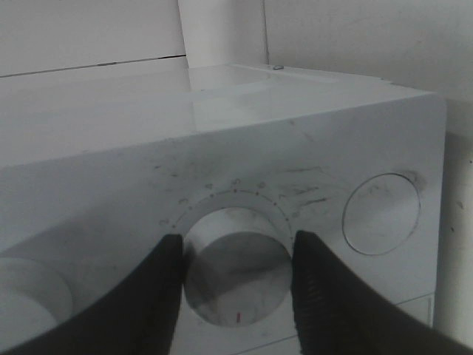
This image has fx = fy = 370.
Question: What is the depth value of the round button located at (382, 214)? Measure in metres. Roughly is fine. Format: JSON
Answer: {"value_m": 0.15}

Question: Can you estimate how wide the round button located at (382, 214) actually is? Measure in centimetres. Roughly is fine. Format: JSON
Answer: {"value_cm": 4}

